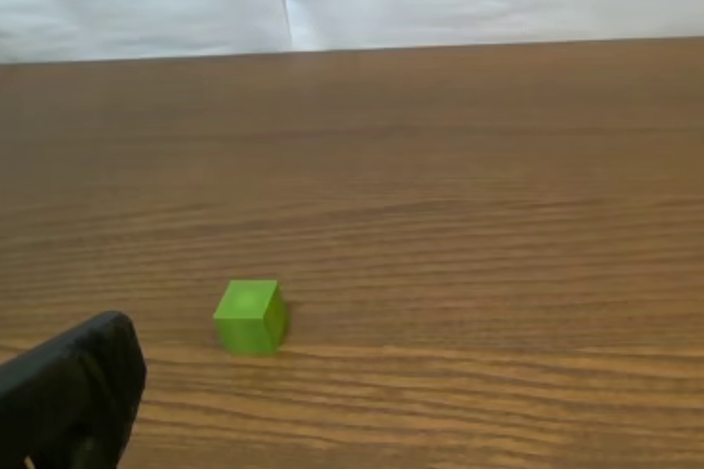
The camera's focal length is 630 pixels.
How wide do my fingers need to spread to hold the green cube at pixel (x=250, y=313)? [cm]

3.5

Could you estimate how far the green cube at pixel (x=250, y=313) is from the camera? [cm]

30.9

